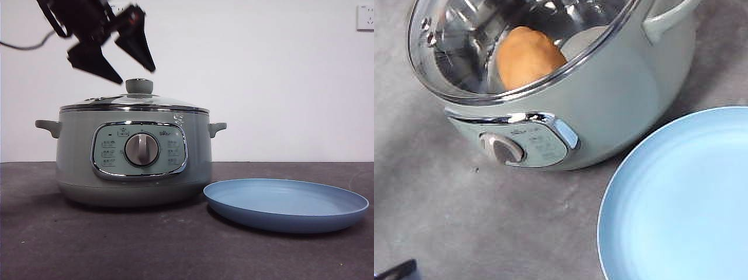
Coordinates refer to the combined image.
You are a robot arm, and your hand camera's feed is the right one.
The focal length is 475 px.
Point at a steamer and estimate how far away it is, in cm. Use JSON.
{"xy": [601, 99], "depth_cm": 37.7}
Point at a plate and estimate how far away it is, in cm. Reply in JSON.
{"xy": [733, 226], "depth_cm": 38.3}
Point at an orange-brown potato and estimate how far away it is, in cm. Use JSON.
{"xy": [530, 55], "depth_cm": 41.1}
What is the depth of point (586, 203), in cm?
45.4
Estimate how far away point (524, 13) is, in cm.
51.8
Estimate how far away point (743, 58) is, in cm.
45.3
